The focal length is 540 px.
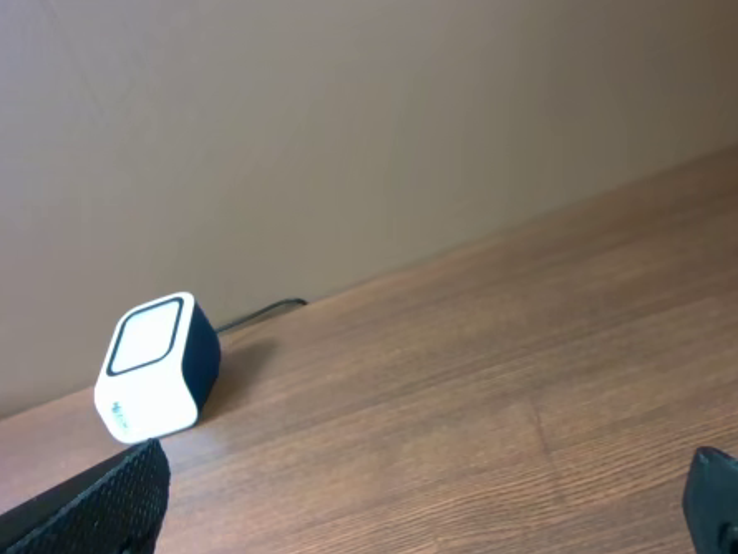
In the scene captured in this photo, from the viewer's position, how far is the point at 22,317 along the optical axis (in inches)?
25.79

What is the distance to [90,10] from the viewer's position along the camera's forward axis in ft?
1.700

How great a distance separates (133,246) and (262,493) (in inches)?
13.68

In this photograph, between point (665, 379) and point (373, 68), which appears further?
point (373, 68)

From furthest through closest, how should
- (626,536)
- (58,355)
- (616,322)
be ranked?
(58,355)
(616,322)
(626,536)

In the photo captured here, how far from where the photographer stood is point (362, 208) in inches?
23.75

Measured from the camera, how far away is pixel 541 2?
1.683 ft

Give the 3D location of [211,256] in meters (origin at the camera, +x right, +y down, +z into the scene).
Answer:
(-0.174, -0.023, 0.626)

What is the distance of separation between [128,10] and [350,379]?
1.297 feet

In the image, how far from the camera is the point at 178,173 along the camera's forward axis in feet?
1.916

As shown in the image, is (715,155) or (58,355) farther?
(58,355)

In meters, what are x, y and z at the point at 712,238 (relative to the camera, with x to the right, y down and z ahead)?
(0.298, -0.034, 0.437)

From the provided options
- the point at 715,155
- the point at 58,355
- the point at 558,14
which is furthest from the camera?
the point at 58,355

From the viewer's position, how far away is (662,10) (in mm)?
515

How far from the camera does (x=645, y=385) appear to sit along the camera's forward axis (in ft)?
1.070

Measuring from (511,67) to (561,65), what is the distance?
53mm

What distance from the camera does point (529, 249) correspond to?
21.68 inches

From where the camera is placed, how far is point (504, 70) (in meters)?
0.540

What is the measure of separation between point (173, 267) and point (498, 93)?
40.6 cm

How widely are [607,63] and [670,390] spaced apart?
1.230ft

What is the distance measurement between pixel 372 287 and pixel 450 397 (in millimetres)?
241

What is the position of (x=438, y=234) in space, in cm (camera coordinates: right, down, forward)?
(8.2, -4.9, 61.8)

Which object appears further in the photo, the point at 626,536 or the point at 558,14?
the point at 558,14
